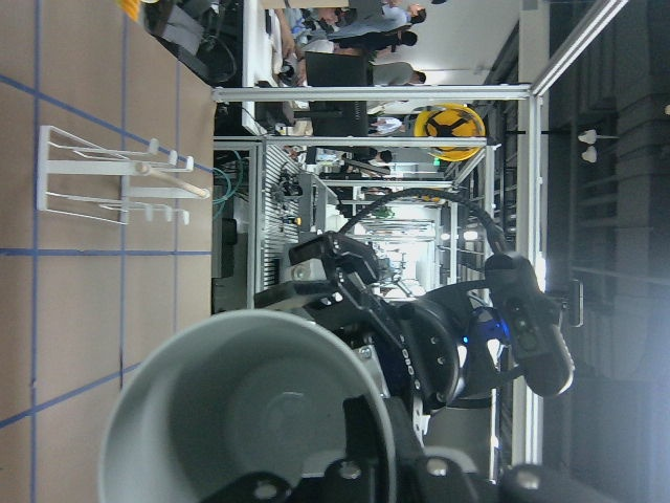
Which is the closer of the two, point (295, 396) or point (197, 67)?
point (295, 396)

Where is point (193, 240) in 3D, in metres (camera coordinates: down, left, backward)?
(-0.035, 0.389, -1.307)

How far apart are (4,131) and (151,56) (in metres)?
0.477

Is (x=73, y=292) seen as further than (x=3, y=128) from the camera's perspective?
Yes

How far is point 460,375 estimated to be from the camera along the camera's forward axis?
0.288 meters

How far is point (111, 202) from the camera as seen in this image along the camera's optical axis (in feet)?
2.956

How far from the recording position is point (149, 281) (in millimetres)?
1077

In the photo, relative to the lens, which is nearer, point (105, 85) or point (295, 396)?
point (295, 396)

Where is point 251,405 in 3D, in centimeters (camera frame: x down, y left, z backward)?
(6.6, 3.8, -21.2)

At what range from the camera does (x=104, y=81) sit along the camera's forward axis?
89.4 cm

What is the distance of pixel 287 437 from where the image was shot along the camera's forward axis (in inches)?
8.41

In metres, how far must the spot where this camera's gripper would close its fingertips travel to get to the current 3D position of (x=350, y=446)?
0.035

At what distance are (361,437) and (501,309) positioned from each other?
191mm

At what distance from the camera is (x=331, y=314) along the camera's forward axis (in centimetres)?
25.1

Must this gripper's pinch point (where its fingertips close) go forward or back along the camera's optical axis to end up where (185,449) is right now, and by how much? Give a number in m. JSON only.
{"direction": "forward", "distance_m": 0.020}

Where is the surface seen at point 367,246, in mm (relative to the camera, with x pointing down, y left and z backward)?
(-4, -18, -293)

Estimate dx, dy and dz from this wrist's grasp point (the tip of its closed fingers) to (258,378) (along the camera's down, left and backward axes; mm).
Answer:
(-3, 47, -51)

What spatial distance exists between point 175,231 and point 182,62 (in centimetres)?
43.3

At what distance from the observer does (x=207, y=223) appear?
4.595ft

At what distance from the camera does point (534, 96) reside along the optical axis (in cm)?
132.6

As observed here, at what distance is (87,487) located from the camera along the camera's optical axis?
0.869 metres

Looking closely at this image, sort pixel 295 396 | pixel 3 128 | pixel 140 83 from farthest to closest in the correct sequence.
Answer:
pixel 140 83 → pixel 3 128 → pixel 295 396

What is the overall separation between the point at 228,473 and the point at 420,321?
14.1cm

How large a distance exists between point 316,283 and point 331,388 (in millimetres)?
52

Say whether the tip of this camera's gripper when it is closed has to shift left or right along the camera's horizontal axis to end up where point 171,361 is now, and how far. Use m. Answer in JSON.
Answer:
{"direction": "left", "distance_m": 0.068}

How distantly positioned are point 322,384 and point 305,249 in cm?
7.0

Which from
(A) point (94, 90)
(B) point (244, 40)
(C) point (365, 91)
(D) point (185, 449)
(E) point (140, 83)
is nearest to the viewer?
(D) point (185, 449)
